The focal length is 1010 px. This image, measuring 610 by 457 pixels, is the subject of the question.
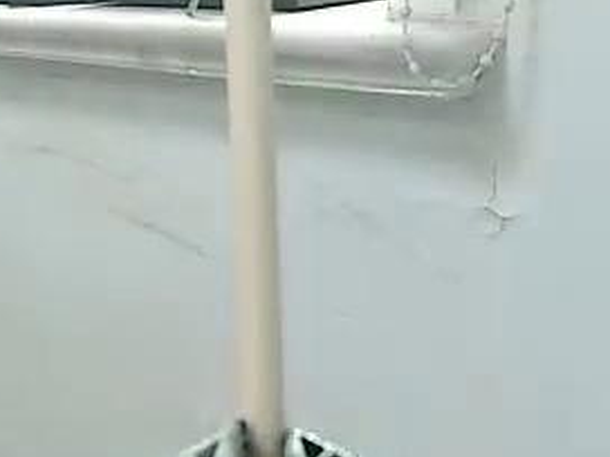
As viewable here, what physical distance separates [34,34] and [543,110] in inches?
13.72

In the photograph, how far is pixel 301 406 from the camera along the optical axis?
594mm

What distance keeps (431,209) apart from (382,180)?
3.2cm

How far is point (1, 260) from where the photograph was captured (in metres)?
0.763

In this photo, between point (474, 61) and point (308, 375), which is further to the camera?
point (308, 375)

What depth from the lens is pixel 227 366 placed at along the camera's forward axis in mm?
618

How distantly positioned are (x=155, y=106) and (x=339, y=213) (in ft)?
0.461

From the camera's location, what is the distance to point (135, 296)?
2.176 ft

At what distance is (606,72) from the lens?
0.429 meters

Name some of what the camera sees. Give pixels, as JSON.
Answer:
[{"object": "single wooden chopstick", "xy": [243, 66]}]

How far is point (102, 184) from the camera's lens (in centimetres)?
65.9

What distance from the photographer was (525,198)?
466mm

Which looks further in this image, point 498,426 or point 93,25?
point 93,25

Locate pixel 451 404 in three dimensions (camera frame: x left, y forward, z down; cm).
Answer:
(-7.7, 52.1, 9.2)

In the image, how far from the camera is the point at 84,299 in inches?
27.66

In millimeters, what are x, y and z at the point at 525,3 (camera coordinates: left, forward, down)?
(-97, 446, -99)

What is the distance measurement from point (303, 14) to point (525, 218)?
17.3 cm
